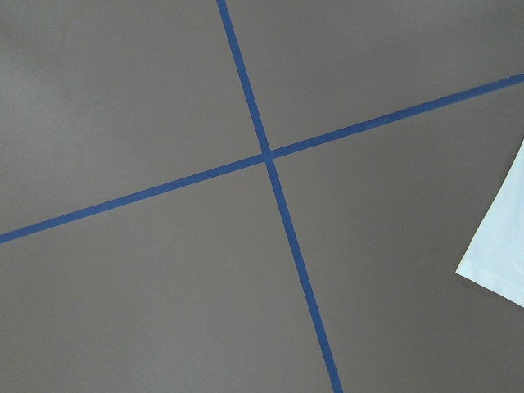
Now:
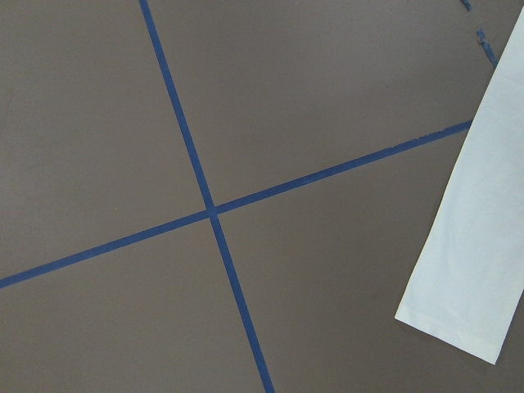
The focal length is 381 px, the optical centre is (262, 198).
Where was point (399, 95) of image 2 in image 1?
[479, 31]
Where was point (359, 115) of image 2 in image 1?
[431, 53]
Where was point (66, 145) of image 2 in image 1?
[121, 83]
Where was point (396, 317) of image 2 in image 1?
[457, 271]
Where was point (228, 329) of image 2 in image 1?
[282, 274]
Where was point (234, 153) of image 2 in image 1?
[292, 94]
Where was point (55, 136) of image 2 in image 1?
[110, 74]
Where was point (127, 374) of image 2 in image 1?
[183, 310]
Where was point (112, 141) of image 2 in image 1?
[167, 79]
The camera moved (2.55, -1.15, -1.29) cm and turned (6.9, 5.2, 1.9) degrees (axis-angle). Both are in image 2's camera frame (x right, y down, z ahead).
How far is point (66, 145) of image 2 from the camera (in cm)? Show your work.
Match in image 1: (121, 83)
Lens distortion: small
Without the rotation = (121, 83) rotated by (-6.9, -5.2, -1.9) degrees = (82, 133)
Parallax in x = 82 − 66 = 16 px
Pixels from centre = 82 − 262 = -180 px
Depth = (focal length × move right − pixels from centre × move ahead) ÷ parallax = (381 × 2.55 − (-180) × (-1.29)) ÷ 16 = (971.55 − 232.2) ÷ 16 = 739.35 ÷ 16 = 46.2 cm
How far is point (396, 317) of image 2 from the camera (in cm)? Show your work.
Match in image 1: (457, 271)
Lens distortion: small
Without the rotation = (457, 271) rotated by (-6.9, -5.2, -1.9) degrees = (423, 310)
Parallax in x = 423 − 396 = 27 px
Pixels from centre = 423 − 262 = 161 px
Depth = (focal length × move right − pixels from centre × move ahead) ÷ parallax = (381 × 2.55 − 161 × (-1.29)) ÷ 27 = (971.55 − (-207.69)) ÷ 27 = 1179.24 ÷ 27 = 43.7 cm
